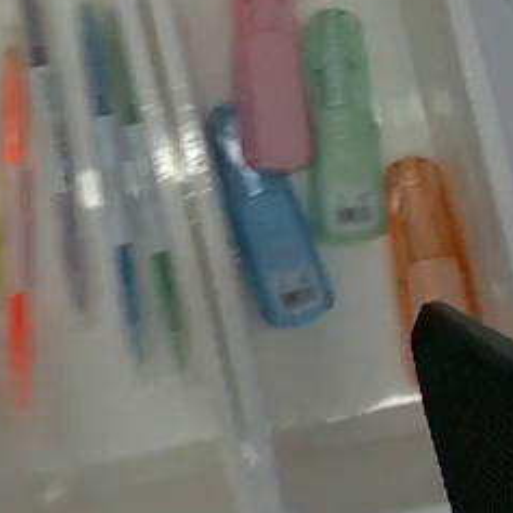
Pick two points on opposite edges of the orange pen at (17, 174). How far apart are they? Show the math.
Actual size ≈ 14.0 cm
Edge pixels: (14, 46), (23, 405)
Size in pixels = √((23 - 14)² + (405 - 46)²) = 359 px
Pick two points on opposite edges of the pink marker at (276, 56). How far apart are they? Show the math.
Actual size ≈ 2.5 cm
Edge pixels: (235, 61), (301, 53)
Size in pixels = √((301 - 235)² + (61 - 53)²) = 66 px
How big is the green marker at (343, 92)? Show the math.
Actual size ≈ 8.7 cm
Edge pixels: (341, 11), (348, 243)
Size in pixels = √((348 - 341)² + (243 - 11)²) = 232 px
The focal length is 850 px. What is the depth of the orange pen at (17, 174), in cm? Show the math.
Depth = focal length · actual size / size in pixels = 850 · 14.0 / 359 = 33.1 cm
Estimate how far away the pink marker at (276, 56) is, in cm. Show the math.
Depth = focal length · actual size / size in pixels = 850 · 2.5 / 66 = 32.2 cm
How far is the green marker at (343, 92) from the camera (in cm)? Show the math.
Depth = focal length · actual size / size in pixels = 850 · 8.7 / 232 = 31.9 cm
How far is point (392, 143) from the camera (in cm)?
32.0
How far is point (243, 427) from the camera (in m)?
0.269
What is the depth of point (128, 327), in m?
0.328
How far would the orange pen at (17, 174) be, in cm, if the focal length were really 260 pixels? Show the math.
Depth = focal length · actual size / size in pixels = 260 · 14.0 / 359 = 10.1 cm
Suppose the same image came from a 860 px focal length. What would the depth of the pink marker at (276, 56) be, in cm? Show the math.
Depth = focal length · actual size / size in pixels = 860 · 2.5 / 66 = 32.6 cm
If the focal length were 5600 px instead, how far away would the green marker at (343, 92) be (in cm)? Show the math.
Depth = focal length · actual size / size in pixels = 5600 · 8.7 / 232 = 210.0 cm
